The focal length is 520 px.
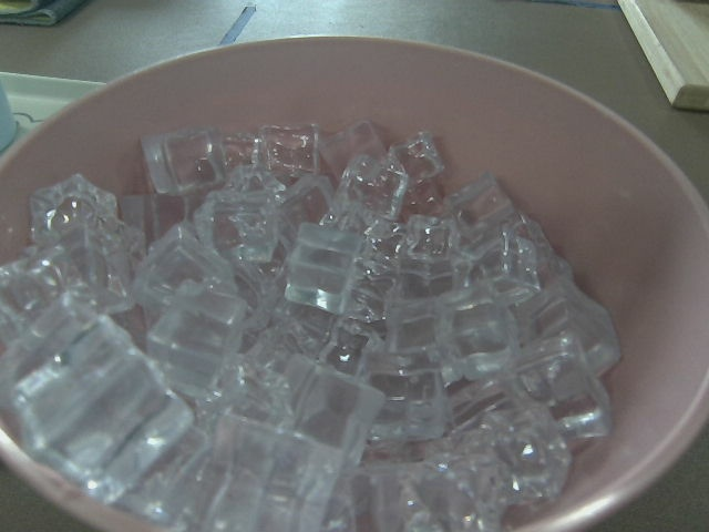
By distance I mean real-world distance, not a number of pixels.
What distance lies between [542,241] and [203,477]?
14.2cm

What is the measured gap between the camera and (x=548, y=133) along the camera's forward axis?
0.199 m

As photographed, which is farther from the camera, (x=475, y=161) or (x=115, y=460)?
(x=475, y=161)

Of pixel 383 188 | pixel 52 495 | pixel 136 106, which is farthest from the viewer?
pixel 383 188

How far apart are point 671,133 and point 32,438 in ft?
1.286

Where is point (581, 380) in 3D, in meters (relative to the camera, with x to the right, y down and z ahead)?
(0.064, 0.032, 0.146)

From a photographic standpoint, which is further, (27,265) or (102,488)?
(27,265)

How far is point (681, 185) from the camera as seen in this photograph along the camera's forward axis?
159mm

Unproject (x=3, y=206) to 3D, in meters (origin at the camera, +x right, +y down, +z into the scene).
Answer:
(-0.097, -0.017, 0.142)

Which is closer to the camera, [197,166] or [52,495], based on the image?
[52,495]

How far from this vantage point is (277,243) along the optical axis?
185 mm

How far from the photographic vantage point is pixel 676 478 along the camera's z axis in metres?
0.191

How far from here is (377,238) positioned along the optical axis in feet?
0.621

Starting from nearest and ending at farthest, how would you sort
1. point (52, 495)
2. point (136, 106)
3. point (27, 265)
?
point (52, 495) → point (27, 265) → point (136, 106)

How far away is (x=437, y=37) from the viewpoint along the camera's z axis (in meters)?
0.436

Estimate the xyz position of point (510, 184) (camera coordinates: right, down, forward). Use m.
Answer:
(0.064, -0.035, 0.212)

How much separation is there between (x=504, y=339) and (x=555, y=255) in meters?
0.045

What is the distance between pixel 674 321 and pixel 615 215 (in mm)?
48

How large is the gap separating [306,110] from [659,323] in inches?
6.02

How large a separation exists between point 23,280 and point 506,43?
41.3 cm

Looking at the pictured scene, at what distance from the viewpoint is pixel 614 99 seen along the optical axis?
37.4cm

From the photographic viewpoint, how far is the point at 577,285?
190mm

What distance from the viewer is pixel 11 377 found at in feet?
0.347
